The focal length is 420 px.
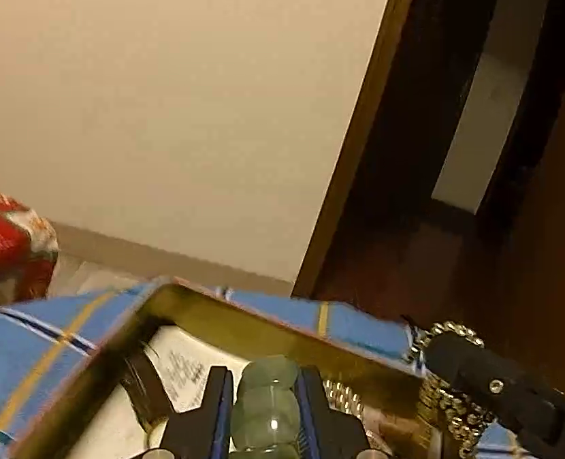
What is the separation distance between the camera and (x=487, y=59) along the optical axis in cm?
252.3

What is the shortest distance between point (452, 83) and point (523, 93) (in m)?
0.586

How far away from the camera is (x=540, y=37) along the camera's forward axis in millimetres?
2358

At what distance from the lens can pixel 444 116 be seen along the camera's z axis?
8.885 feet

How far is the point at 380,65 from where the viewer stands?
110.4 cm

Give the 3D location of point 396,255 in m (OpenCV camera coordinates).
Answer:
(0.620, 0.131, 2.217)

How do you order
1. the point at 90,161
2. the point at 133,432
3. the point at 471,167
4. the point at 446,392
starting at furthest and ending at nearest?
the point at 471,167
the point at 90,161
the point at 133,432
the point at 446,392

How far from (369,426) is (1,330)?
23.8 centimetres

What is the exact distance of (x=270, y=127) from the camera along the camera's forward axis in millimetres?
1190

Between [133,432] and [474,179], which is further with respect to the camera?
[474,179]

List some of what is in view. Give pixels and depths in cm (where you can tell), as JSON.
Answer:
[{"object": "green bead bracelet", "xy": [268, 443]}, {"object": "open tin box", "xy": [93, 382], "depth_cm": 18.3}]

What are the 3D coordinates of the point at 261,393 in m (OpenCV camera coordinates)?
(-0.006, 0.048, 0.116)

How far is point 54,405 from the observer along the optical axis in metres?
0.147

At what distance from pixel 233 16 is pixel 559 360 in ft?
4.515

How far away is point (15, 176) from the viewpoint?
1.225 meters

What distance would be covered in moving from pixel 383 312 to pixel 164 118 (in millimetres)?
1102

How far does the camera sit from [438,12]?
2405mm

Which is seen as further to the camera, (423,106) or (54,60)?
(423,106)
